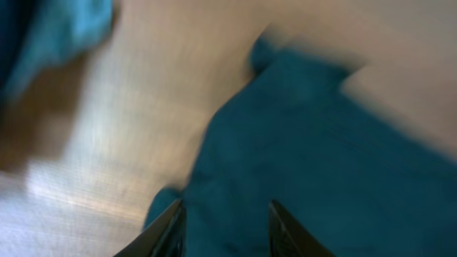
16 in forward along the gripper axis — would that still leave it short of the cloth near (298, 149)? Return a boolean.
False
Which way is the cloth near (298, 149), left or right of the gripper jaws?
right
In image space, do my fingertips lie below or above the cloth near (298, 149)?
Below
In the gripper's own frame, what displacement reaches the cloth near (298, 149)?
3.7 in right, 3.5 in down and 7.6 in forward
